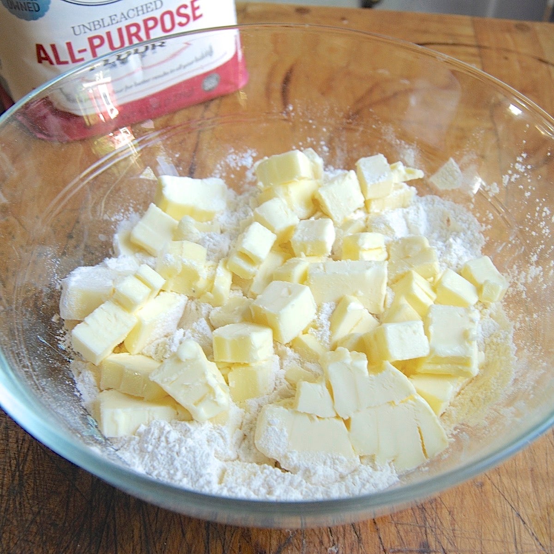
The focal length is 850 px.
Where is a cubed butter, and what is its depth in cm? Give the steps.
Position in the image: (129, 412)
Opposite edges: (94, 414), (175, 410)
Span in pixels = √((175 − 94)² + (414 − 410)²) = 81 px
Physical span ≈ 3.6 cm
Depth = focal length × physical span / span in pixels = 850 × 3.6 / 81 = 37.8 cm
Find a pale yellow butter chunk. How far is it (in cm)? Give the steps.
Position in the image: (298, 434)
Opposite edges: (256, 428), (349, 441)
Span in pixels = √((349 − 256)² + (441 − 428)²) = 94 px
Physical span ≈ 4.1 cm
Depth = focal length × physical span / span in pixels = 850 × 4.1 / 94 = 37.1 cm
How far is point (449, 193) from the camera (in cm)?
49.3
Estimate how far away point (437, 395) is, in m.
0.382
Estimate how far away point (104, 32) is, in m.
0.482
